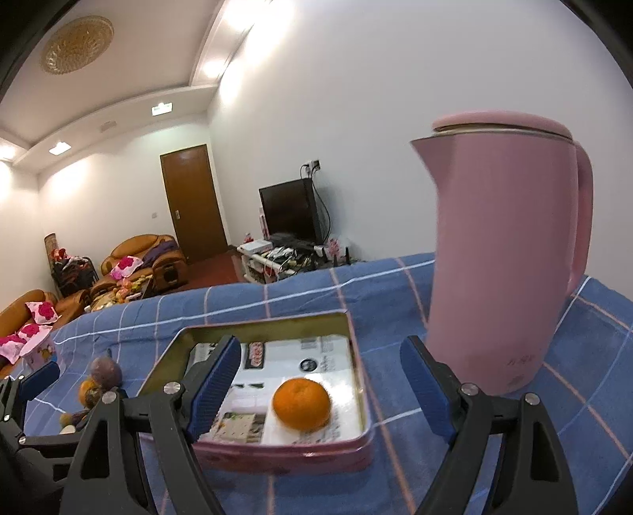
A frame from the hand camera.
Operator: Which is nearer in depth, point (474,287) or point (408,222)? Answer in JSON.
Robot: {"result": "point (474,287)"}
Operator: Say which is more distant from the camera: point (246,243) or point (195,296). Answer in JSON.
Robot: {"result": "point (246,243)"}
Operator: Please verify whether the lens is less than 80 in from point (235,197). Answer in JSON.
Robot: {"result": false}
